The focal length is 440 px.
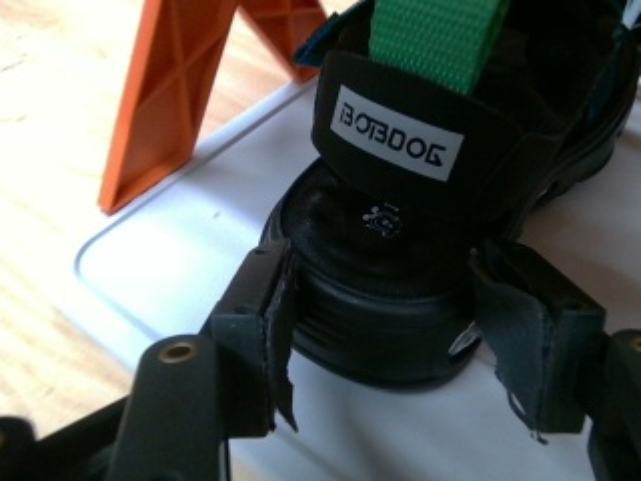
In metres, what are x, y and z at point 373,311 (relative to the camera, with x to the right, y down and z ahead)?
(0.011, 0.014, 0.087)

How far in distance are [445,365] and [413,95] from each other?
0.06 metres

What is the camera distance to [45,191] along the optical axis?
0.18 metres

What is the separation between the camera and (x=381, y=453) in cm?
11.0

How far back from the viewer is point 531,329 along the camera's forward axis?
7.1 centimetres

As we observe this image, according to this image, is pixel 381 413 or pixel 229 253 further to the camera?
pixel 229 253

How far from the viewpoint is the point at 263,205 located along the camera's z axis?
163mm

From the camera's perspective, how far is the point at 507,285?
0.08 meters

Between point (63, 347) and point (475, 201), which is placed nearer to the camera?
point (475, 201)

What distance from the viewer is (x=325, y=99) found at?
3.90 inches

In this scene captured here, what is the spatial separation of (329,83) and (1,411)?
0.407 ft

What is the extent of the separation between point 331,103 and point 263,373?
2.32 inches

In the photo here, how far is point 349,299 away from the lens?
0.09 metres

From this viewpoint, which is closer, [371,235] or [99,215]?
[371,235]

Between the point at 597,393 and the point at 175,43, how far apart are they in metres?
0.15

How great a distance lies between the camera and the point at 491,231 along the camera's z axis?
3.90 inches

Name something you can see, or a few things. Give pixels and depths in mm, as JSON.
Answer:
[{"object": "green strap", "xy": [437, 39], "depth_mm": 84}]

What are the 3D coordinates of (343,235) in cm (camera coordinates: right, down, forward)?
(0.5, -0.1, 9.5)
